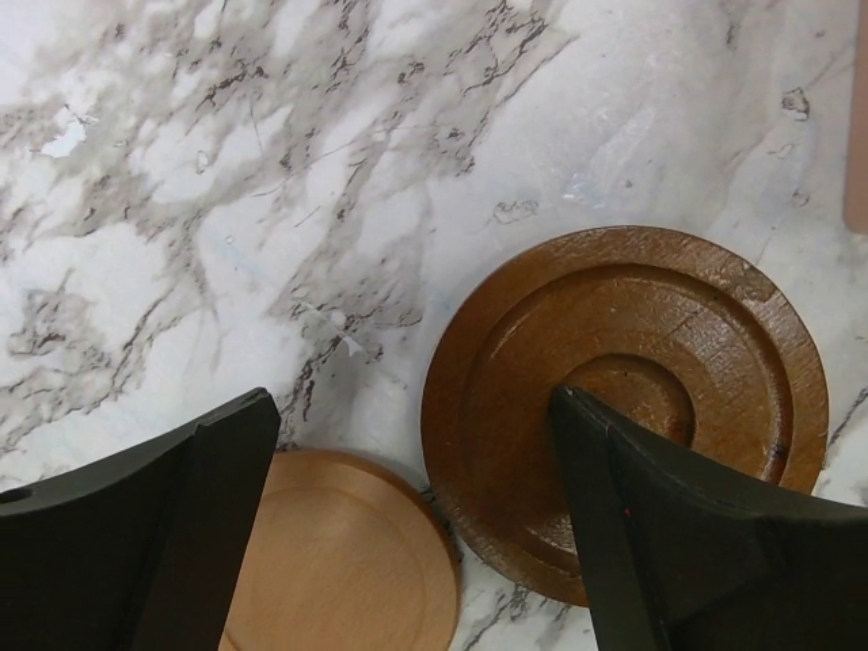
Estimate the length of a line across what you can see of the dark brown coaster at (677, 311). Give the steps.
Real span ≈ 10.9 cm
Opposite edges: (434, 490), (792, 308)
Apparent span = √((792 - 434)² + (490 - 308)²) = 402 px
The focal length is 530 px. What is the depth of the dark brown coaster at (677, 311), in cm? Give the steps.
Depth = focal length × real span / apparent span = 530 × 10.9 / 402 = 14.4 cm
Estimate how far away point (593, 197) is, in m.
0.15
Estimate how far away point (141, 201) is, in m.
0.16
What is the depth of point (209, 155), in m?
0.16
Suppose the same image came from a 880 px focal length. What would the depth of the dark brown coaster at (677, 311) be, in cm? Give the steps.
Depth = focal length × real span / apparent span = 880 × 10.9 / 402 = 23.9 cm
